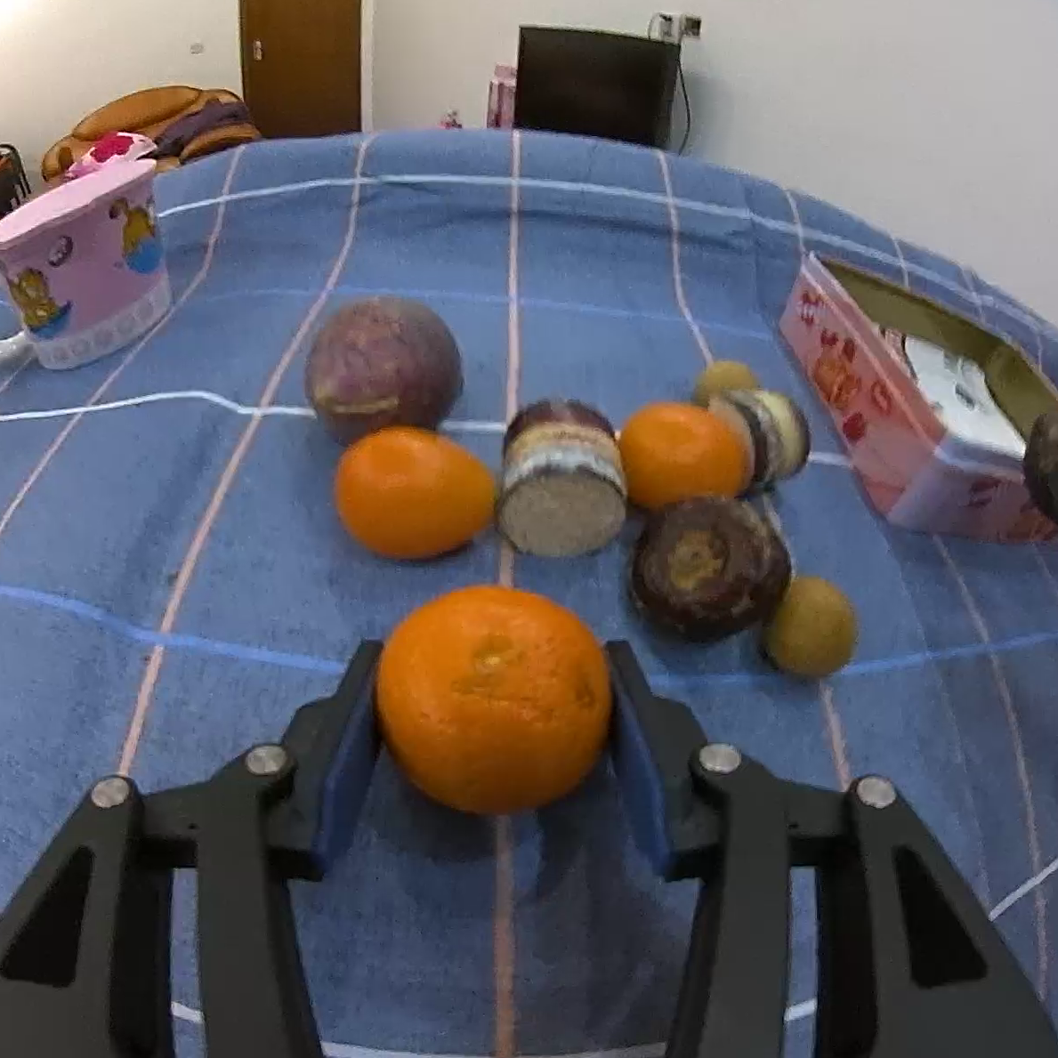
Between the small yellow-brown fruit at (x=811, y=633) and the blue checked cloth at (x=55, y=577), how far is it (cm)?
approximately 21.2 cm
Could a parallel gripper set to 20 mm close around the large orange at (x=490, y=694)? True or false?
false
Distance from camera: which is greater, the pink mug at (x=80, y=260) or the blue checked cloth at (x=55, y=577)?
the pink mug
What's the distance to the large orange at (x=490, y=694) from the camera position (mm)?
approximately 88 mm
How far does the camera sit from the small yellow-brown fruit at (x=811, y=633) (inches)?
approximately 4.5 in
